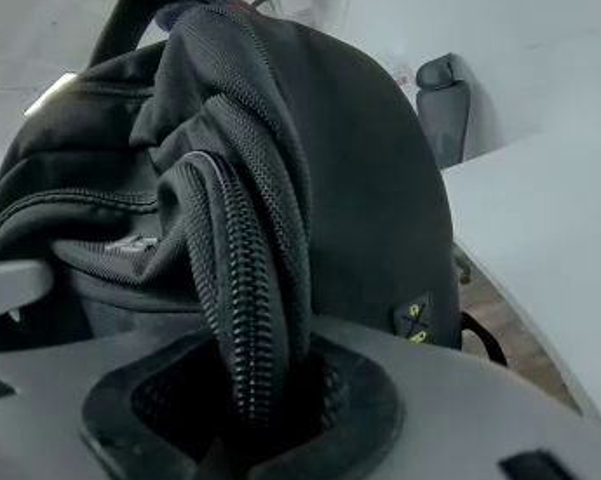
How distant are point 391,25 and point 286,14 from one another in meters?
2.507

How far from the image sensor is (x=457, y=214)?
1.987 ft

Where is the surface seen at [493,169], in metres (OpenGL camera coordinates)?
(0.601, 0.189, -0.723)

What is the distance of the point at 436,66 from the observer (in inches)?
46.93

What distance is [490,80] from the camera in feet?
3.087

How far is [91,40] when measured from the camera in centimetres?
231.1

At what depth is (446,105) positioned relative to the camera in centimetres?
123.4

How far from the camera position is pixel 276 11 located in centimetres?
289.6

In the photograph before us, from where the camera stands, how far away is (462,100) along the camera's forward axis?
110.7 cm

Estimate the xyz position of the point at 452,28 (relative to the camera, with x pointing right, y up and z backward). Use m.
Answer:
(0.794, 0.973, -0.973)

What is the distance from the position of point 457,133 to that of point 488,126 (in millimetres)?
161

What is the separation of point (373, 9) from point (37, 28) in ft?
12.573

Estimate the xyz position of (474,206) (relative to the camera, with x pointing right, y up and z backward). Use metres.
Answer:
(0.427, 0.068, -0.602)

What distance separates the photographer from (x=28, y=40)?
159.6 cm

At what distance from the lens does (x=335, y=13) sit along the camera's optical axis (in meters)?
2.601
